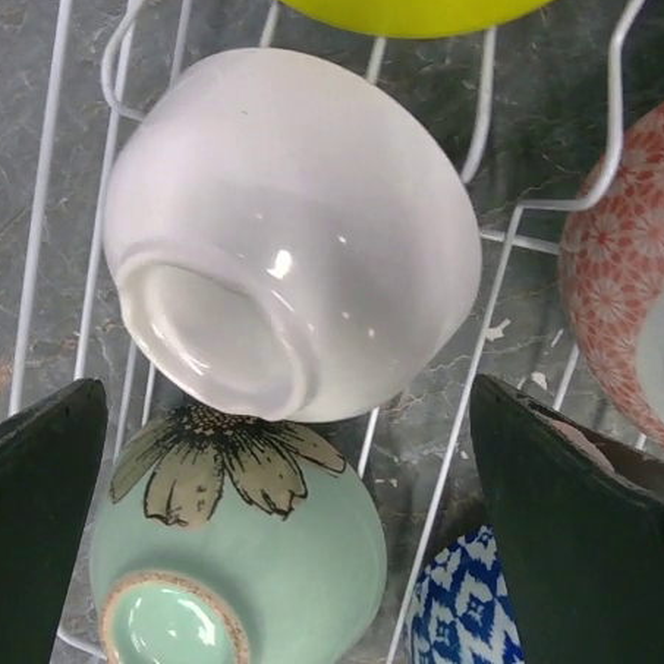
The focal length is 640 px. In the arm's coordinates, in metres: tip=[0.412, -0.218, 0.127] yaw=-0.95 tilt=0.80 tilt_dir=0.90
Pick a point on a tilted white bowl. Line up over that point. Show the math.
Tilted white bowl: pixel (292, 230)
Where the gripper would land: (293, 385)
Offset right in the image ≈ 0.004 m
Offset up in the image ≈ 0.038 m
Image right, in the arm's axes = (cos(yaw), sin(yaw)) = (cos(-0.95), sin(-0.95)) = (0.582, -0.813)
Image up, in the arm's axes = (-sin(yaw), cos(yaw)) = (0.813, 0.582)
Move = offset right · image right + offset up · image up = 0.004 · (0.582, -0.813) + 0.038 · (0.813, 0.582) = (0.033, 0.019) m
New position = tip + move = (0.412, -0.218) + (0.033, 0.019) = (0.445, -0.199) m
Distance to move = √(0.033² + 0.019²) = 0.038 m
Lined up before moving (within 0.02 m)? 0.038 ≥ 0.02, so no
